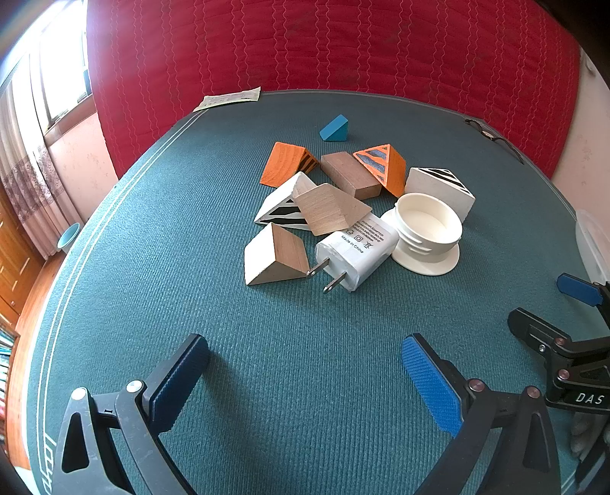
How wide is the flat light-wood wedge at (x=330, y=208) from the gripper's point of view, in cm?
3
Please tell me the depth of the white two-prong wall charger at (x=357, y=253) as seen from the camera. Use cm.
12
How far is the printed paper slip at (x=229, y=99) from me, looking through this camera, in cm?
39
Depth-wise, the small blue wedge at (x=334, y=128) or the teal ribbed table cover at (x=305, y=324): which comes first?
teal ribbed table cover
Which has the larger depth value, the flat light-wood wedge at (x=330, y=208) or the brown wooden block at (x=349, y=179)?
brown wooden block
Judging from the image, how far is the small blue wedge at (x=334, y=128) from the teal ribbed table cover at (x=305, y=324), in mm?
228
